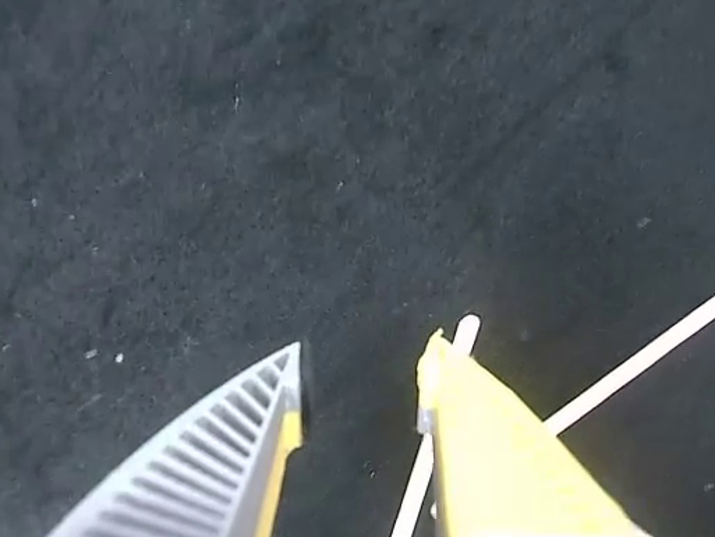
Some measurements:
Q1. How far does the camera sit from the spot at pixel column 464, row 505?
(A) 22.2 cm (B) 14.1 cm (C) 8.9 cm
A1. C

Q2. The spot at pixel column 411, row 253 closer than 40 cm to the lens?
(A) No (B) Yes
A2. B

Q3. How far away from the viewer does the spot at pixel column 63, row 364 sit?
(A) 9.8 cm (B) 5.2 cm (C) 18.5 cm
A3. C

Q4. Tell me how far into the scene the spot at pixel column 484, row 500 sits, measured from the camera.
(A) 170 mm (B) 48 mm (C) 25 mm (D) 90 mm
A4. D

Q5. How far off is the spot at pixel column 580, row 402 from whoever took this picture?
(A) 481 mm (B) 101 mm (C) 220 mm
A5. C

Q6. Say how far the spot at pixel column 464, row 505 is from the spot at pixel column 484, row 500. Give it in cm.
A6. 0.3 cm

